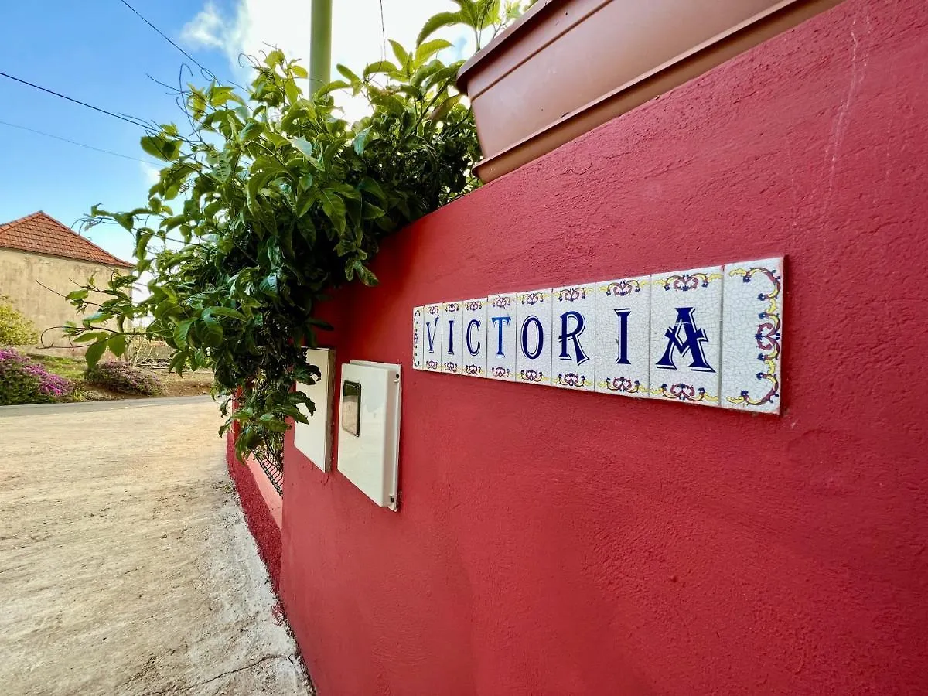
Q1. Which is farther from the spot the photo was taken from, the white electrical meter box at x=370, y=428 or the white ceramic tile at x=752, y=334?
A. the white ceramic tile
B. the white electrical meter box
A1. B

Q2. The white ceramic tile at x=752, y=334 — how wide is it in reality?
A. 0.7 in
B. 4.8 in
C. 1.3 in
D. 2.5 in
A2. D

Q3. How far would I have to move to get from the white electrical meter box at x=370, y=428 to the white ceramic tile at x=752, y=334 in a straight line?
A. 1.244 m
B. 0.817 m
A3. B

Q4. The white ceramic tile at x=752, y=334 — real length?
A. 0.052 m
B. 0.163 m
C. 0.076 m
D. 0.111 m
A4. B

